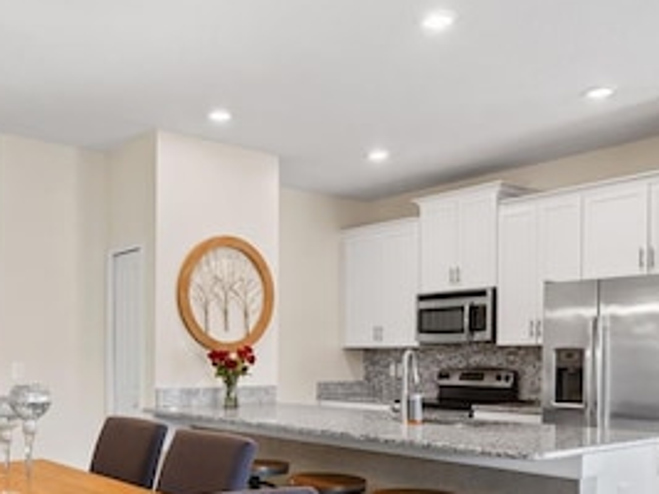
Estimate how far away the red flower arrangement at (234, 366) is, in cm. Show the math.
Endpoints: (206, 358), (257, 358)
Real span ≈ 31.1 cm
Span in the image = 257 - 206 = 51 px
Focal length ≈ 760 px
Distance = focal length × real span / span in the image = 760 × 31.1 / 51 = 463.5 cm
